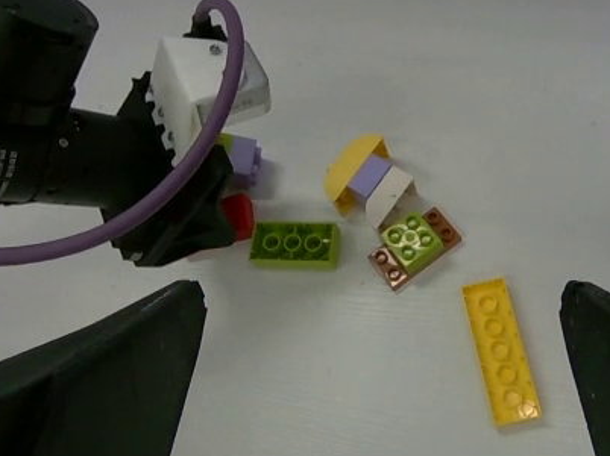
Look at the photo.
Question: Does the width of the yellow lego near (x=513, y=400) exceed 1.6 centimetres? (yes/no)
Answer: yes

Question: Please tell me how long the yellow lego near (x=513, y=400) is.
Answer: approximately 9.4 centimetres

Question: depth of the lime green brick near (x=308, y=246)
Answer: approximately 44.2 centimetres

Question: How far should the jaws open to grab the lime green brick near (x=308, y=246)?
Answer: approximately 3.3 centimetres

